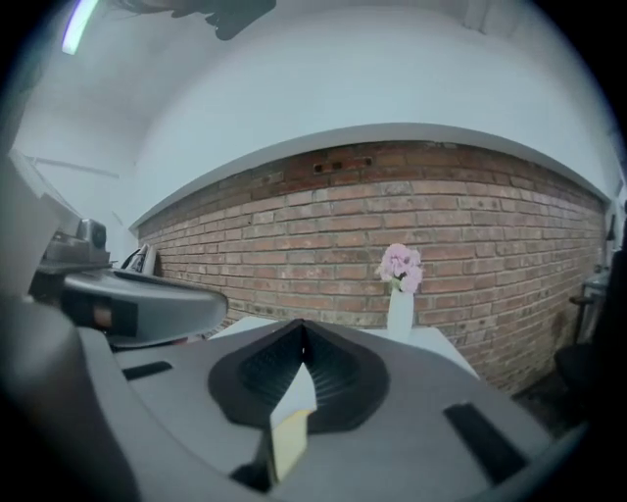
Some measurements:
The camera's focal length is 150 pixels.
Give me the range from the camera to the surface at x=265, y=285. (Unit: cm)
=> 61.4cm
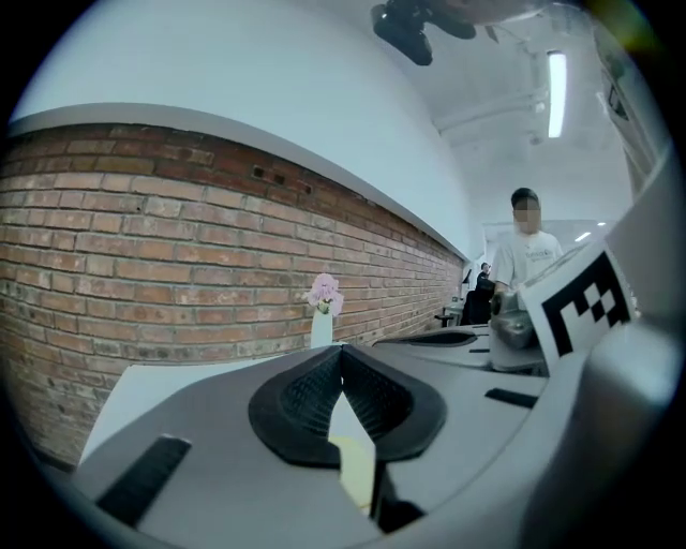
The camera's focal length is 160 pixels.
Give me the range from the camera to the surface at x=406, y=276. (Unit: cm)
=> 107.6cm
